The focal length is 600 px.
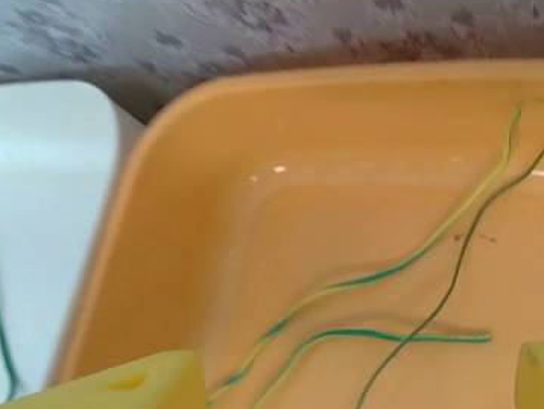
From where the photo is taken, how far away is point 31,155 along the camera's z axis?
42.7 centimetres

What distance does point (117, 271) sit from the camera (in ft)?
0.93

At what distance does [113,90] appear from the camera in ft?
1.19

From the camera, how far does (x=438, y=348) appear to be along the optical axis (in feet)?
0.85

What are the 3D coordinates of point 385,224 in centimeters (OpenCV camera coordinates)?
(5.5, 1.0, 28.7)

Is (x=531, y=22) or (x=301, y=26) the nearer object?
(x=531, y=22)

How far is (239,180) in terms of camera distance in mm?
318

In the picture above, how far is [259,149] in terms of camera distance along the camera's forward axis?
12.02 inches

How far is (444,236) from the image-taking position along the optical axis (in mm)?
270

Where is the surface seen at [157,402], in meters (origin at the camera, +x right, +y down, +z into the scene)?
(-0.014, 0.025, 0.080)

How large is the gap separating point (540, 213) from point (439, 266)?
5.1 centimetres

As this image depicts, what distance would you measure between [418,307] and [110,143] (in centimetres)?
16.6

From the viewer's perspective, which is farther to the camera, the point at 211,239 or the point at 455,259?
the point at 211,239

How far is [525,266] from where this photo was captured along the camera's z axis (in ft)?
0.81

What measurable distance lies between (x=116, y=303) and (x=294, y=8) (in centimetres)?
15.4

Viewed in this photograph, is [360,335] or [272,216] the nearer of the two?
[360,335]

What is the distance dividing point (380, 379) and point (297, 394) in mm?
42

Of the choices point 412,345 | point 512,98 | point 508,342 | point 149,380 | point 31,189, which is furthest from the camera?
point 31,189

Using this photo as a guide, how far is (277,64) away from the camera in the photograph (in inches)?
11.82

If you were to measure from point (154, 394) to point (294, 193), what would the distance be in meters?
0.24

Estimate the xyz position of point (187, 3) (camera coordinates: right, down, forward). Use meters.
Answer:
(-0.037, -0.089, 0.262)

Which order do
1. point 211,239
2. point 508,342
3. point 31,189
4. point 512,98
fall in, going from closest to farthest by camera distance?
point 512,98, point 508,342, point 211,239, point 31,189
